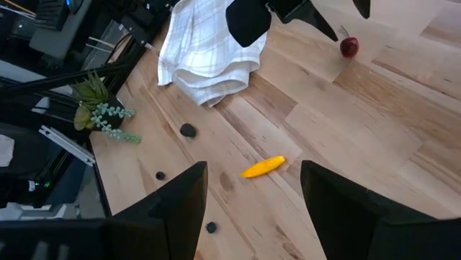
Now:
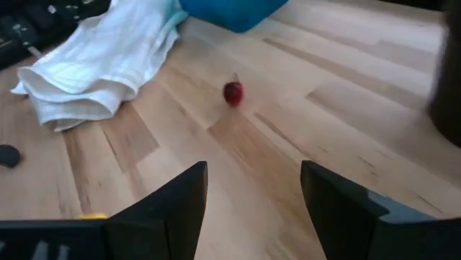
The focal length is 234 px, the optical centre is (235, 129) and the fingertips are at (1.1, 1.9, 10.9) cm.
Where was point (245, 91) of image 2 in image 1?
[359, 43]
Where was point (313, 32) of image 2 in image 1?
out of view
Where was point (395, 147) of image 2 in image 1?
out of view
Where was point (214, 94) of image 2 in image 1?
[327, 50]
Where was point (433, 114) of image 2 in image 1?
out of view
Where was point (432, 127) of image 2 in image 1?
out of view
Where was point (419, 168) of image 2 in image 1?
out of view
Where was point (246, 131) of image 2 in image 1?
[369, 77]
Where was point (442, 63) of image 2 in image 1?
out of view
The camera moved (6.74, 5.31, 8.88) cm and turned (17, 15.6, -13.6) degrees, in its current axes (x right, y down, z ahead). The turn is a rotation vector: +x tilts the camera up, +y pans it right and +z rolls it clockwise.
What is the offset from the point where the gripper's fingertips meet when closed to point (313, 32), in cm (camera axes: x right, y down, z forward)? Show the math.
Match in image 1: out of view, so can't triangulate
Estimated depth ≈ 28.8 cm
Right of the camera ≈ 9.7 cm
Down from the camera ≈ -12.1 cm
From the fingertips = (right, down, depth) − fingertips = (9.7, -12.1, 28.8) − (1.1, 1.9, 10.9) = (8.6, -14.0, 17.9) cm
Would the fingertips close on that exact spot? no
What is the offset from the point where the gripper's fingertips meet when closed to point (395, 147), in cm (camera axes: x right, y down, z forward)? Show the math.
Match in image 1: out of view, so can't triangulate
Estimated depth ≈ 17.4 cm
Right of the camera = (x − centre x) × depth / focal length = (395 − 235) × 17.4 / 234 = 11.9 cm
Down from the camera = (y − centre y) × depth / focal length = (147 − 129) × 17.4 / 234 = 1.3 cm
From the fingertips = (right, down, depth) − fingertips = (11.9, 1.3, 17.4) − (1.1, 1.9, 10.9) = (10.8, -0.6, 6.5) cm
Would the fingertips close on that exact spot? no
